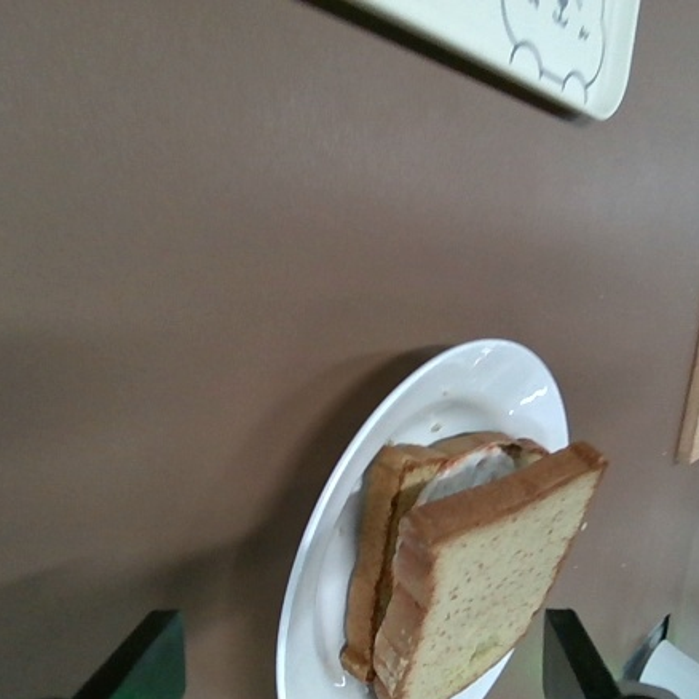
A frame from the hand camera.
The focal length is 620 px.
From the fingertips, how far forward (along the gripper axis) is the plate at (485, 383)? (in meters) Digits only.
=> 0.146
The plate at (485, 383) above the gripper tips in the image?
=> yes
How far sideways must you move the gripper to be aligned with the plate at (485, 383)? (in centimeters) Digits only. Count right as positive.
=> 5.0
